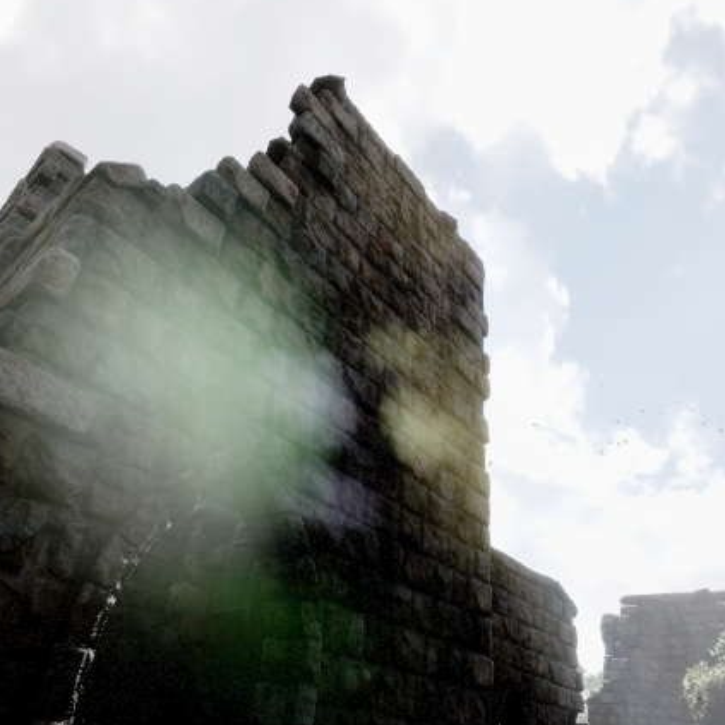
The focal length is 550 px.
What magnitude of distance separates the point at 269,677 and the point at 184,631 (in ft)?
15.0

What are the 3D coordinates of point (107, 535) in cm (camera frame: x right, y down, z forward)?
(-165, 112, 347)

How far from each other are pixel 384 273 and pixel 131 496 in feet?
15.0

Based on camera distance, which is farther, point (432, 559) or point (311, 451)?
point (432, 559)

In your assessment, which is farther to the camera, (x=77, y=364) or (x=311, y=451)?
(x=311, y=451)

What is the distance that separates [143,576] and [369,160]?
759 centimetres

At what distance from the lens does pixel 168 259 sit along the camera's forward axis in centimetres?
462

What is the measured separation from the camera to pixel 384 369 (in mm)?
6616

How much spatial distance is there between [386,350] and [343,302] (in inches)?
33.1

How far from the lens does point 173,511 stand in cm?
399

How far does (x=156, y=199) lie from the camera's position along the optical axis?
4.73 metres

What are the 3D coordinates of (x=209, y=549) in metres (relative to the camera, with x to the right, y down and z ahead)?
(-2.49, 3.06, 8.73)

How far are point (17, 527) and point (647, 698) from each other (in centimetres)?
2411

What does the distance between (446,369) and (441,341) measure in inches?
16.6

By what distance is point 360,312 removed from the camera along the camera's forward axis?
6596mm

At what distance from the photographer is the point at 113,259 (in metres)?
4.21

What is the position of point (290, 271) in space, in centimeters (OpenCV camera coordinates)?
(-75, -92, 581)

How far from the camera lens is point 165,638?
7895mm

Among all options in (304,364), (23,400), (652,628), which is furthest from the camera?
(652,628)

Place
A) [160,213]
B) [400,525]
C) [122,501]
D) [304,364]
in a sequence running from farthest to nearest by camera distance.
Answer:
1. [400,525]
2. [304,364]
3. [160,213]
4. [122,501]

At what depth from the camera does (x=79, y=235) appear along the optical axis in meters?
4.06

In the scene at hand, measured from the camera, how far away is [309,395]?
17.8ft

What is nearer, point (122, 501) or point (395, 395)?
point (122, 501)
